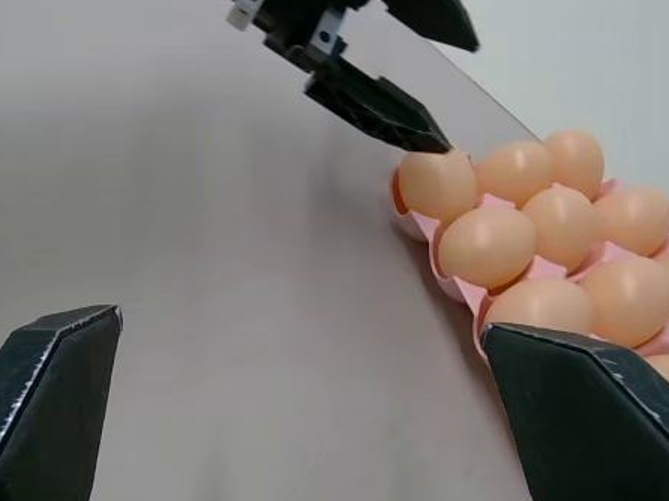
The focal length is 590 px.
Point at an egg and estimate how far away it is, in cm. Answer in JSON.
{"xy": [486, 246], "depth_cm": 27.9}
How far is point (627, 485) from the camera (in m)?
0.067
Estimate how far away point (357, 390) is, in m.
0.276
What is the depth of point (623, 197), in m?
0.315
